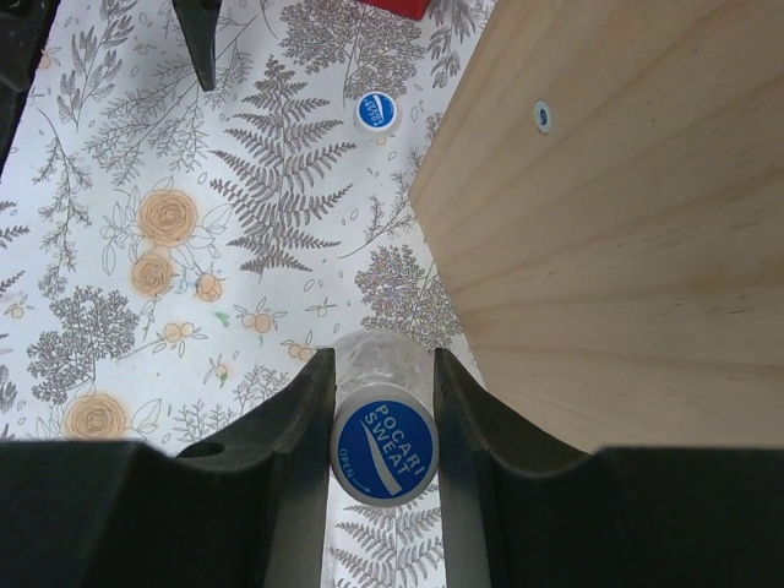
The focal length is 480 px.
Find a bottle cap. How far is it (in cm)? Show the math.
Position in the image: (385, 435)
Endpoints: (384, 384), (384, 506)
Span in pixels = 506 − 384 = 122 px
Actual span ≈ 3.0 cm
Distance from the camera = focal length × actual span ÷ span in pixels = 480 × 3.0 ÷ 122 = 11.8 cm
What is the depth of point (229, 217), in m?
0.34
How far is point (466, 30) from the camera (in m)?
0.36
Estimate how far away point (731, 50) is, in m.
0.08
